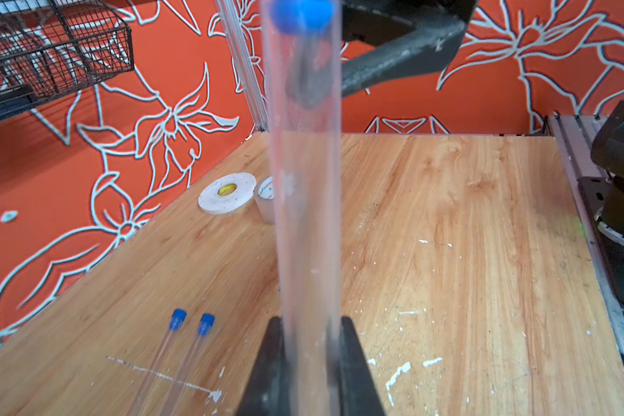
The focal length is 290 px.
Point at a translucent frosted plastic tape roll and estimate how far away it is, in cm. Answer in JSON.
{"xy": [228, 194], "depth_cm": 59.7}
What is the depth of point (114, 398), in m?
0.319
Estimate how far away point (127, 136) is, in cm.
58.7
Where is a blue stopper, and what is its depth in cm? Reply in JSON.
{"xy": [179, 314], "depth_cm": 38.0}
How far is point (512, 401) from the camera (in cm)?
24.4
